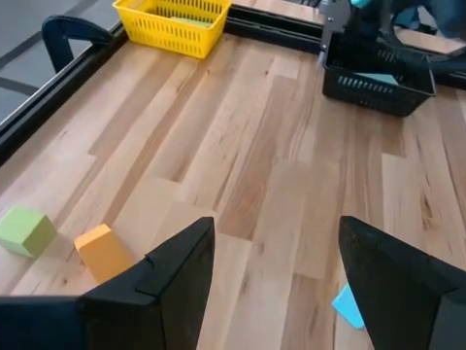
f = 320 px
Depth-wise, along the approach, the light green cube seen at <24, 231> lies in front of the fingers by 0.126m.
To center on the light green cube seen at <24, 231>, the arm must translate left.
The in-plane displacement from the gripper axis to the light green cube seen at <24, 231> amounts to 0.196m left and 0.072m down.
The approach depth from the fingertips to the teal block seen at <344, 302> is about 0.120m.
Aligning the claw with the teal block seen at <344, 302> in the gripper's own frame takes 0.068m right and 0.137m down.
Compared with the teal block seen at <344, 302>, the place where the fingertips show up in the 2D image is higher.
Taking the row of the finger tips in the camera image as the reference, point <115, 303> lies below it.
